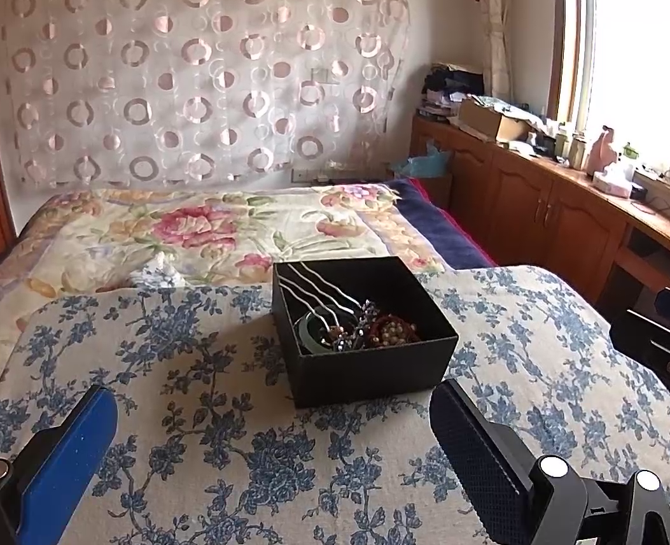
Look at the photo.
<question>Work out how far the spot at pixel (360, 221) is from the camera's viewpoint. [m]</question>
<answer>Close to 1.331 meters.</answer>
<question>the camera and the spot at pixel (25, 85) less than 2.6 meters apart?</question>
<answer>yes</answer>
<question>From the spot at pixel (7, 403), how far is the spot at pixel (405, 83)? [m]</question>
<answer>Close to 2.400 meters.</answer>
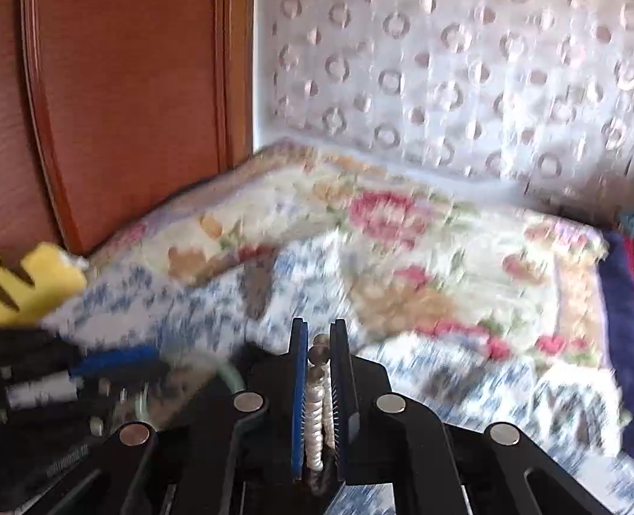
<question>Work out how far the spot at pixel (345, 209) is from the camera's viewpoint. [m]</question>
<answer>Close to 1.167 meters.</answer>
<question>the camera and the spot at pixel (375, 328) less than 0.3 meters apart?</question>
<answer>no</answer>
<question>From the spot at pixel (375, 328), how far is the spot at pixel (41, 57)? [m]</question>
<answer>Close to 0.985 meters.</answer>
